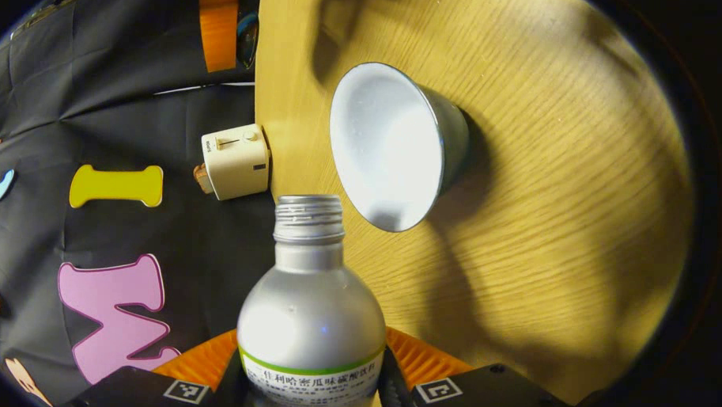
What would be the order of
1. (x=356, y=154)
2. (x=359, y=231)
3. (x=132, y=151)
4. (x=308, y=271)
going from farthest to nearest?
(x=132, y=151)
(x=359, y=231)
(x=356, y=154)
(x=308, y=271)

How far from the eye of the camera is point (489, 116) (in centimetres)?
10.8

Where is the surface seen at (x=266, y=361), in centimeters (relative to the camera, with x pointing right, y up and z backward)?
(-3.1, -6.5, -7.0)

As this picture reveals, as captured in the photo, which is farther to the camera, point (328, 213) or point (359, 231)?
point (359, 231)

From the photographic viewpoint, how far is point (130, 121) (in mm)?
483

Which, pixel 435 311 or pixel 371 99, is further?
pixel 435 311

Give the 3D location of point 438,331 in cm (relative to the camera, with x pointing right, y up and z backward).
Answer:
(6.8, -11.4, -17.4)

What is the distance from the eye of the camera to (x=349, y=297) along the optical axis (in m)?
0.086

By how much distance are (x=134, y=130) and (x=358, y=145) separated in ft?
2.510

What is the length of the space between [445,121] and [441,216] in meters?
0.079

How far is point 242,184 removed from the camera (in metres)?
0.536

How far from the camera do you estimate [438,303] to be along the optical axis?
171 millimetres

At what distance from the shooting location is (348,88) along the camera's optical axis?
0.416ft

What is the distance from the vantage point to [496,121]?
105 mm

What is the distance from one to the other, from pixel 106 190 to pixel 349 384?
68.9cm

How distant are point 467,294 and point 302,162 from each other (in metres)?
0.296

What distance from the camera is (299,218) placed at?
86 mm

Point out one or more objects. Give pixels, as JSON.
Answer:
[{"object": "water bottle", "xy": [311, 333]}, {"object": "tabletop", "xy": [557, 183]}, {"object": "teacup", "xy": [395, 146]}]
